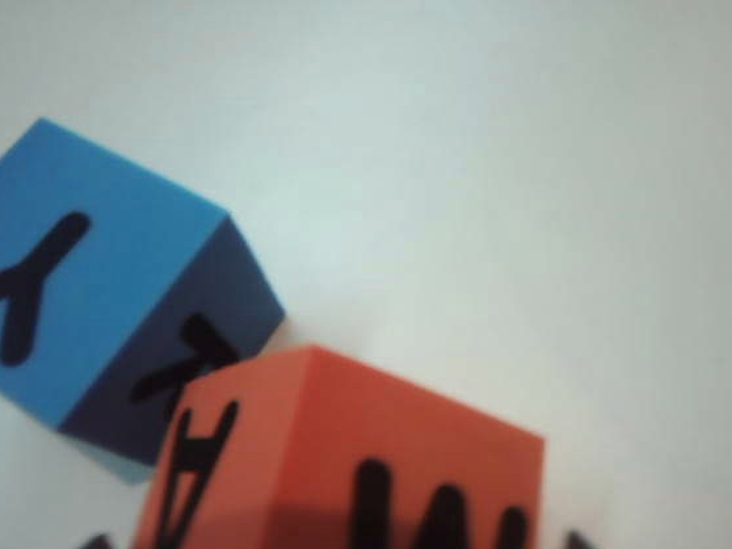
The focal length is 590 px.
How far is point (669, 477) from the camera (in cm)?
14.0
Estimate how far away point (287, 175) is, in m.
0.179
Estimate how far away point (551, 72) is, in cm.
19.0
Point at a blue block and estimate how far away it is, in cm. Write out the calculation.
Position in the image: (113, 288)
Edge pixels: (20, 403), (176, 185)
Apparent size = sqrt((176 - 20)^2 + (403 - 185)^2) = 268 px
Actual size ≈ 4.8 cm
Distance = focal length * actual size / apparent size = 590 * 4.8 / 268 = 10.6 cm
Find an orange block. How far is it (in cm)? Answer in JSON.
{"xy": [328, 495], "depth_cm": 7.4}
